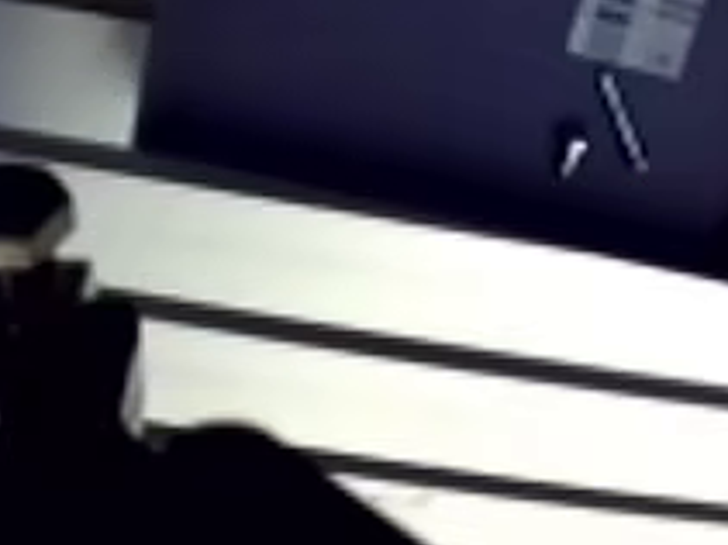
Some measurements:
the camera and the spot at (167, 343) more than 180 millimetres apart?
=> Yes.
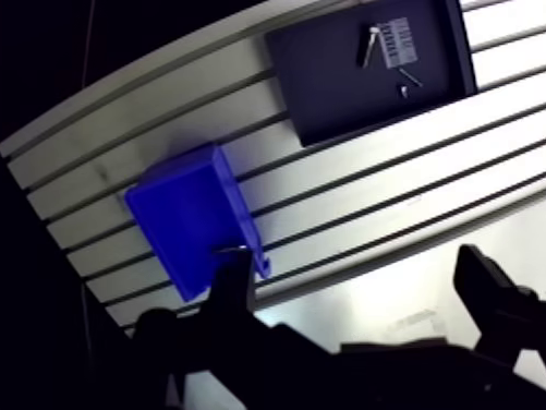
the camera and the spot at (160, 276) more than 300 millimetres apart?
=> Yes.
